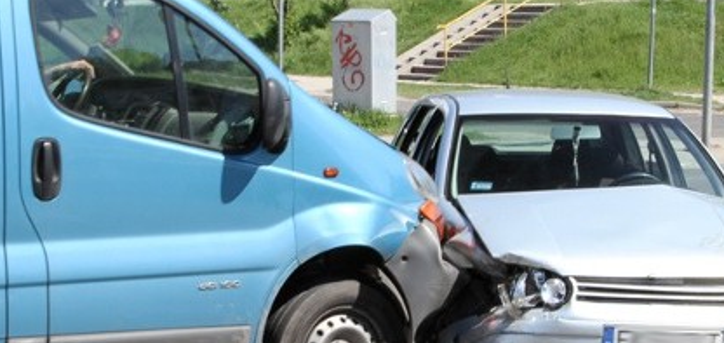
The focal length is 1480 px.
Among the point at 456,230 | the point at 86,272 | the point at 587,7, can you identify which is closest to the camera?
the point at 86,272

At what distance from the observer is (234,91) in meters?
6.32

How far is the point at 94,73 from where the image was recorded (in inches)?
237

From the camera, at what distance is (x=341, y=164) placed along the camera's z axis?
6.42 meters

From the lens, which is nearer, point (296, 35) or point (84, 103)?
point (84, 103)

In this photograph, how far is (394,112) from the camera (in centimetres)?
2248

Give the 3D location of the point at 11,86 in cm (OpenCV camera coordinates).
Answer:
(-135, -33, 579)

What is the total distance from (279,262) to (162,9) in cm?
115

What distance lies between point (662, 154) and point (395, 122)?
45.4 ft

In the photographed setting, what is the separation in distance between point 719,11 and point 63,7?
32027 mm

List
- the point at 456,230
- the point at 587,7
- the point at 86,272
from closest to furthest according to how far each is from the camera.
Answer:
the point at 86,272 → the point at 456,230 → the point at 587,7

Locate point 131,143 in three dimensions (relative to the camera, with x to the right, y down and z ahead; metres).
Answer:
(-0.93, -0.11, 6.01)

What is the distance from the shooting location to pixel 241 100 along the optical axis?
6.32 metres

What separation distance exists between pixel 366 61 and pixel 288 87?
15.6 meters

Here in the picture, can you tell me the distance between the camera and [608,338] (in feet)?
20.4

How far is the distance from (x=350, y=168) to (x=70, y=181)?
48.6 inches

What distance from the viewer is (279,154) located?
6.29m

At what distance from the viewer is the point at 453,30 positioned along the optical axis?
3836cm

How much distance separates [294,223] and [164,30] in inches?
38.2

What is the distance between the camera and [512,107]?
27.3 ft

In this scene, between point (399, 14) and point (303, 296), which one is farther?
point (399, 14)

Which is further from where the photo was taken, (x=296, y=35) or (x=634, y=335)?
(x=296, y=35)

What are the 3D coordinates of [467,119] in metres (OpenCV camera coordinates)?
(0.58, -0.29, 8.18)
